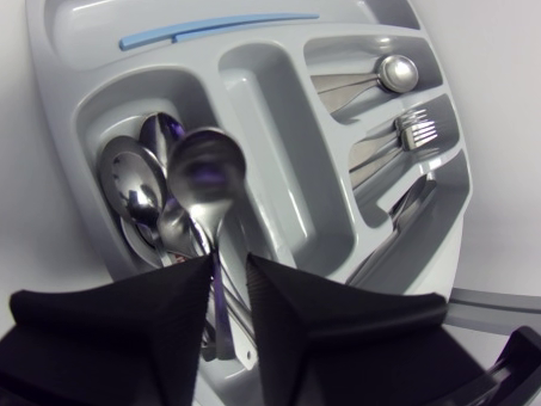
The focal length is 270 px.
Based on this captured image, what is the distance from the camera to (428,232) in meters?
0.24

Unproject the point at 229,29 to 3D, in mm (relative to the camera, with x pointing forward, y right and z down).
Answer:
(150, -23, -114)

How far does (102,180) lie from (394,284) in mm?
207

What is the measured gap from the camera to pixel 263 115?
15.3cm

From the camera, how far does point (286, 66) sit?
13.0cm

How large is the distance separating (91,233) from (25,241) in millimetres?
49

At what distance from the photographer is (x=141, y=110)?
0.12m

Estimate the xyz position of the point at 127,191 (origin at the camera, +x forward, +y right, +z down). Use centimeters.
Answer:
(10.4, -6.1, -0.4)

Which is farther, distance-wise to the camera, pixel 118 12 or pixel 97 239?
pixel 118 12

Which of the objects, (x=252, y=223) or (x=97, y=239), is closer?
(x=97, y=239)

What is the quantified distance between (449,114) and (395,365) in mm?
315

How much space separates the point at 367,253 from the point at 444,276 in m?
0.31

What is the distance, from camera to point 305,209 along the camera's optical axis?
167 millimetres

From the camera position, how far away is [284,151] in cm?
15.8

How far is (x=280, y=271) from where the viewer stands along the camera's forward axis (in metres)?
0.08

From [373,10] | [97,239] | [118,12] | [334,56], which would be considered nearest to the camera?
[97,239]

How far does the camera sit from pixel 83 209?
0.09 m

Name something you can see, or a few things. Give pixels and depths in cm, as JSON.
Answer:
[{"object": "grey plastic organizer", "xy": [57, 85], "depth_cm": 7.6}]
